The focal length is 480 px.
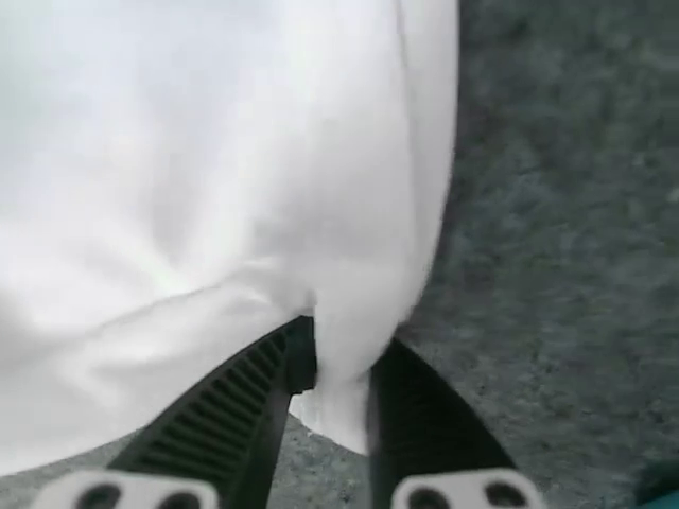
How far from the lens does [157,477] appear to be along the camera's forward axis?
0.077 m

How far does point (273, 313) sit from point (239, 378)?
0.028 meters

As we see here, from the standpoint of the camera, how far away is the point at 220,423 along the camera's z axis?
0.300 ft

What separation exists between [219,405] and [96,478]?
1.01 inches

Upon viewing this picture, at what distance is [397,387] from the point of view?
10.4cm

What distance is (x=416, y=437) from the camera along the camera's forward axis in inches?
3.51

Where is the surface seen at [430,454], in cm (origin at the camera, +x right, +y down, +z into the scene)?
(1.4, 3.5, 8.5)

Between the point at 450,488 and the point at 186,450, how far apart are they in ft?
0.149

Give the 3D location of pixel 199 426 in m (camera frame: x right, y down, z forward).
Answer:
(-0.028, 0.032, 0.090)

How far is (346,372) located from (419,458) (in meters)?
0.040

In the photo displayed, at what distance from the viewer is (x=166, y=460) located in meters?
0.082

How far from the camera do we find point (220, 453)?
3.36 inches

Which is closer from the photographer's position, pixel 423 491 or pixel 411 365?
pixel 423 491

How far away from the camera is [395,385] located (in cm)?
10.4

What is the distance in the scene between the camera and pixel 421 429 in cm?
9.1
